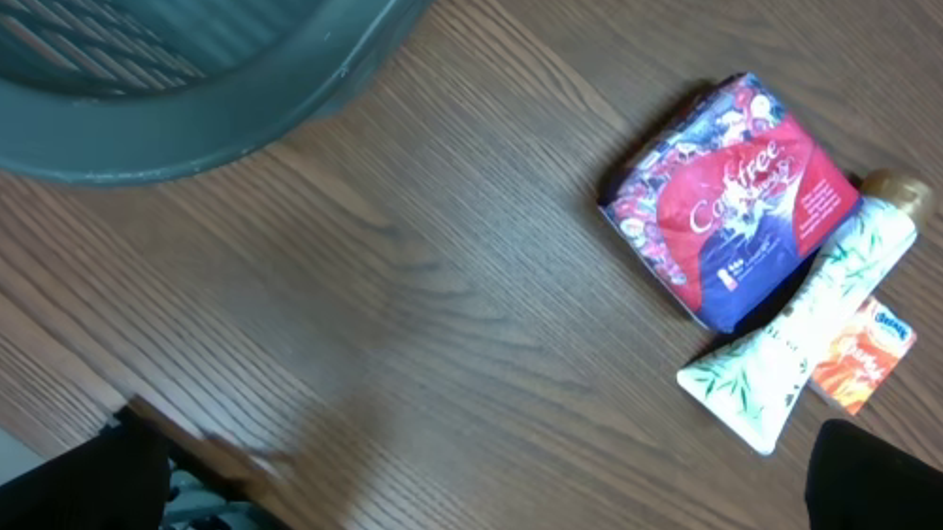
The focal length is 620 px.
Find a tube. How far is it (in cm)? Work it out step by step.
Position in the image: (745, 380)
Opposite edges: (719, 418), (922, 182)
Apparent span = sqrt((922 - 719)**2 + (418 - 182)**2) = 311 px
Actual span ~ 21.7 cm
Depth = focal length * actual span / apparent span = 620 * 21.7 / 311 = 43.3 cm
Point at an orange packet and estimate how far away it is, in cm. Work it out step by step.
Position in the image: (872, 346)
Opposite edges: (826, 399), (894, 316)
Apparent span = sqrt((894 - 826)**2 + (399 - 316)**2) = 107 px
Actual span ~ 7.5 cm
Depth = focal length * actual span / apparent span = 620 * 7.5 / 107 = 43.5 cm
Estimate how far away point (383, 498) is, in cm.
42.1
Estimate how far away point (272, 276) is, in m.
0.406
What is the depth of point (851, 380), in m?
0.425
